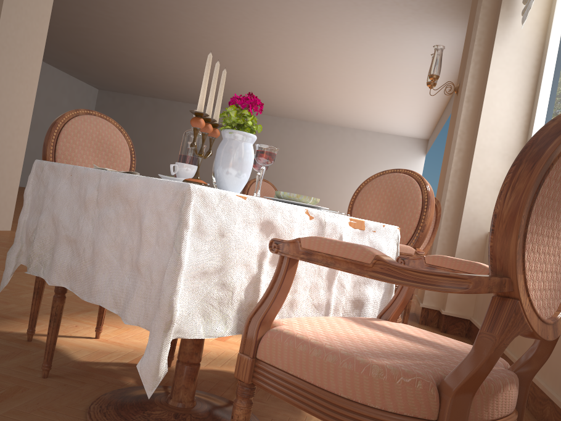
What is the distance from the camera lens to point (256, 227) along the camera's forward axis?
1.19 metres

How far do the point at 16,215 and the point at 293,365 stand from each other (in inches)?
281

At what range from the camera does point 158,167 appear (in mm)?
20053

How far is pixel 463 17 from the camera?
811 cm

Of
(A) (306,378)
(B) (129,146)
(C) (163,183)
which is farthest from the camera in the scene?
(B) (129,146)

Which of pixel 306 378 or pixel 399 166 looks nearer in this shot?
pixel 306 378

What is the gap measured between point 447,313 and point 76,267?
3.30 metres

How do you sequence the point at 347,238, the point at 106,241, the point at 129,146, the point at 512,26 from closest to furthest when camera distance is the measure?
the point at 106,241, the point at 347,238, the point at 129,146, the point at 512,26

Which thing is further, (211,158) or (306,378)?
(211,158)

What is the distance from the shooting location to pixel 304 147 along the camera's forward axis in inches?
753

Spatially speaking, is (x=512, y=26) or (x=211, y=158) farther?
(x=211, y=158)

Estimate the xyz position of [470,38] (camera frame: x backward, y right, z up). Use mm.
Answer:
(-4417, 1529, 1385)

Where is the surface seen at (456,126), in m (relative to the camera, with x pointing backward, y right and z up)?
(-4.32, 1.39, 0.66)

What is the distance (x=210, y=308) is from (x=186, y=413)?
556 mm

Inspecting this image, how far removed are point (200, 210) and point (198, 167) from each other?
0.31m

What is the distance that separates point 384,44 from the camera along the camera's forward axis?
990 centimetres

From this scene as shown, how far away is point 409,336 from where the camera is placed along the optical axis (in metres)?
1.23

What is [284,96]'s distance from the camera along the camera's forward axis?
1580cm

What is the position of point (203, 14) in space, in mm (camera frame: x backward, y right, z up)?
(-10079, -1413, 3603)

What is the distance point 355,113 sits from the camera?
53.4 feet

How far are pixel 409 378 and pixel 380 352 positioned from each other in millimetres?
109

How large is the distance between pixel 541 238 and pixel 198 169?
798mm

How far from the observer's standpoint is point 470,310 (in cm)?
405
